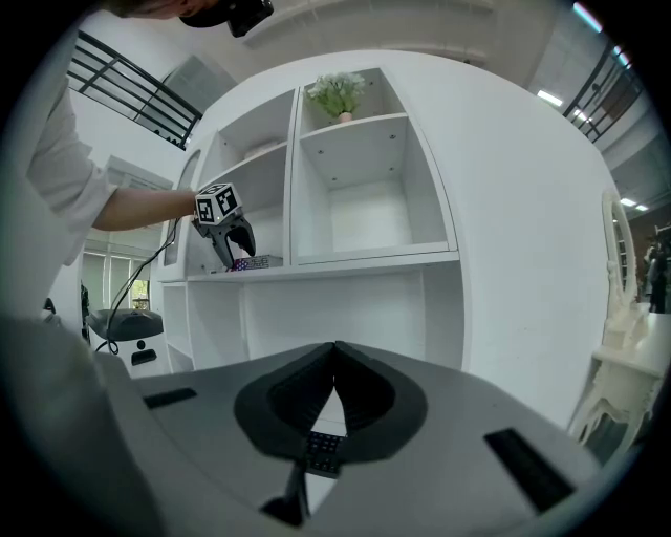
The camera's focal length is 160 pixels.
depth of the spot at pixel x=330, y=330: 49 centimeters
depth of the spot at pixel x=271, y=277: 34 centimeters
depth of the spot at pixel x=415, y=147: 26 centimeters
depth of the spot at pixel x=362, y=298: 47 centimeters
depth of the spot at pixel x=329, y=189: 53 centimeters
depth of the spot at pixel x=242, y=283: 60 centimeters
